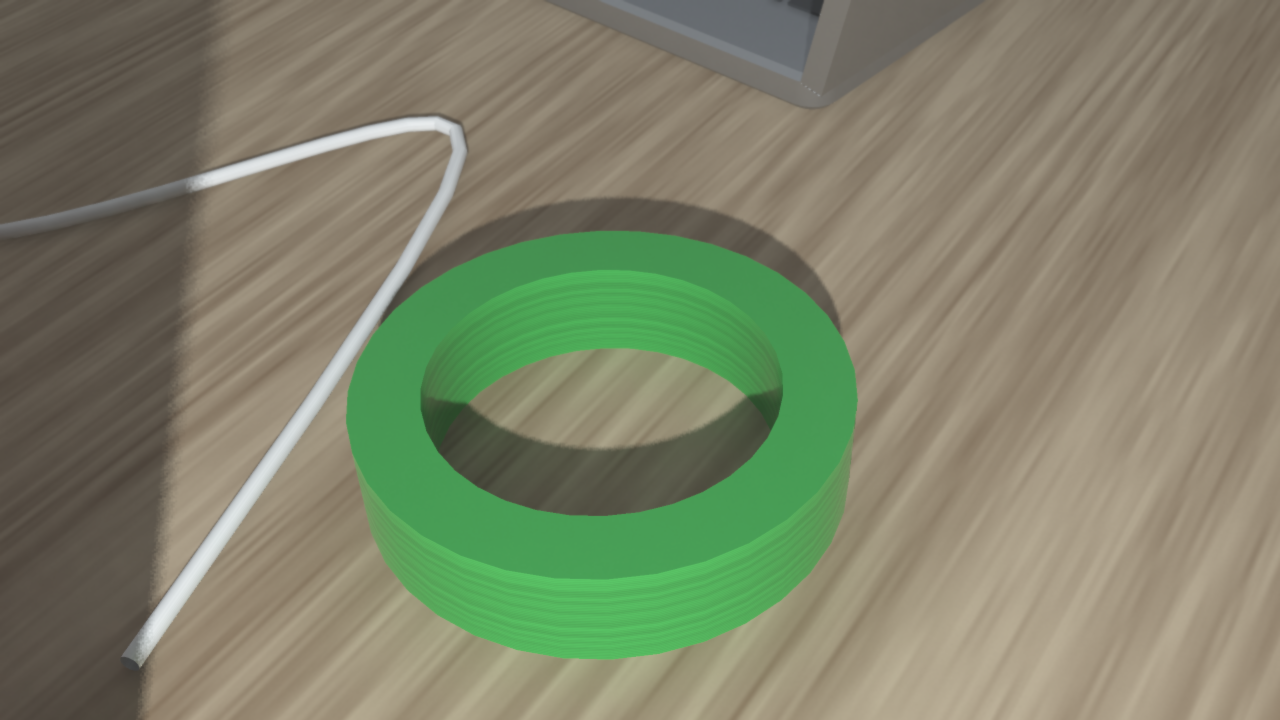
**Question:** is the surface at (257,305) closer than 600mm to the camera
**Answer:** yes

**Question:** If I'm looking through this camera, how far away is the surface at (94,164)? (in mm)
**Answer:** 395

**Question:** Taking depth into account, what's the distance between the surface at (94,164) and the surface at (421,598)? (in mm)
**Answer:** 200

